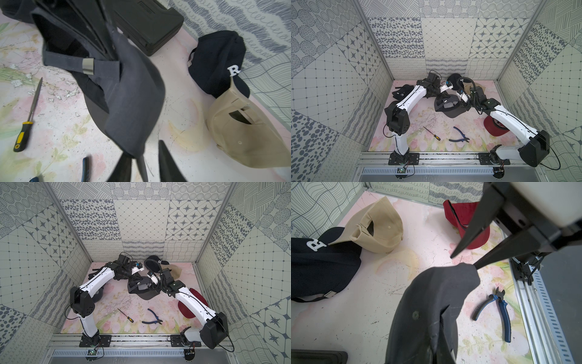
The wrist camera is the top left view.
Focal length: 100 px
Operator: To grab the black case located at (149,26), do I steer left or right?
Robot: From what I can see, right.
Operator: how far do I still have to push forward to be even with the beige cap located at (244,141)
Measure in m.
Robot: Approx. 0.136 m.
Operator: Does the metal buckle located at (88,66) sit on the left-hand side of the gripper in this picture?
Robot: Yes
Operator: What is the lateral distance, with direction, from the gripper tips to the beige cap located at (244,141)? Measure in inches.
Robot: Roughly 11.1 in to the right for the beige cap located at (244,141).
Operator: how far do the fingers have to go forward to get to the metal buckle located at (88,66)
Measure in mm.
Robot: Around 35 mm to go.
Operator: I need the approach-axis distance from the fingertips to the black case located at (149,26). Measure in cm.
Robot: 31.7 cm forward.
